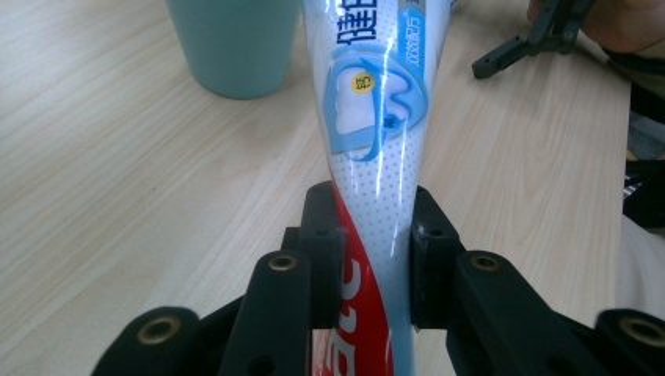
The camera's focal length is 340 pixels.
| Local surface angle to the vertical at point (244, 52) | 8° |
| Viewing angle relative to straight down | 31° |
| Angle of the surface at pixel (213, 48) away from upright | 6° |
